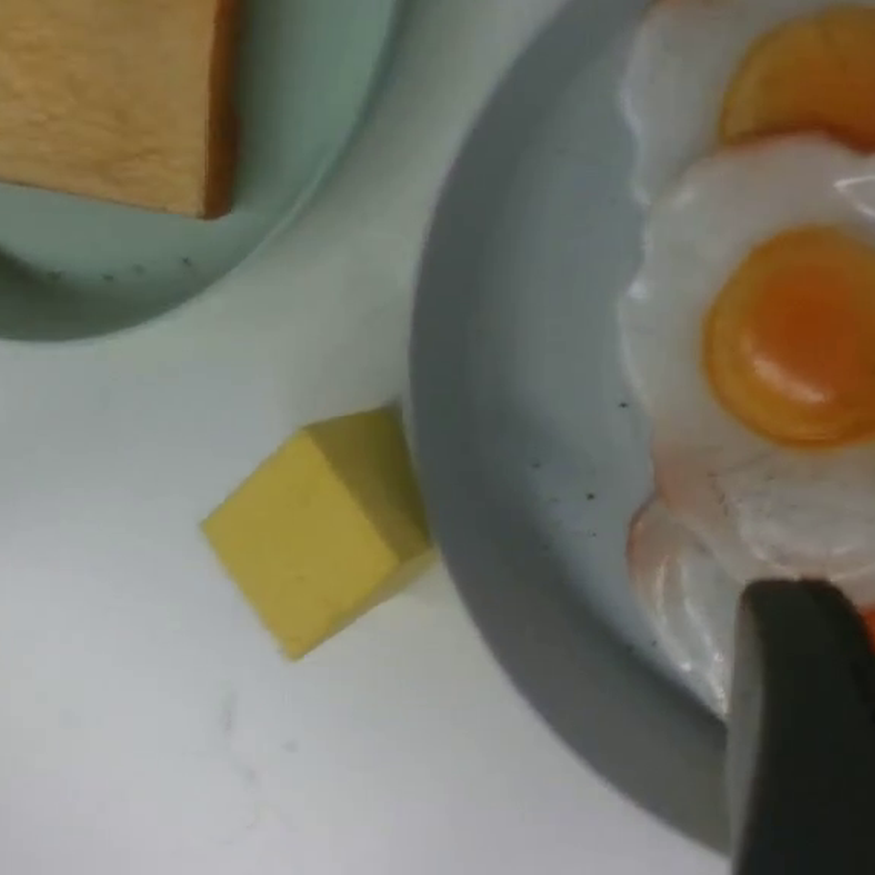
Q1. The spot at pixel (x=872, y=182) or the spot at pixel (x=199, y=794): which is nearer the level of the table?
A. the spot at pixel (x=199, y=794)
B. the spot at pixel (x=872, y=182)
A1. A.

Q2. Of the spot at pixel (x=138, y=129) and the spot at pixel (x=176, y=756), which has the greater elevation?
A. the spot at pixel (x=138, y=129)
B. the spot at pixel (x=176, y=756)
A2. A.

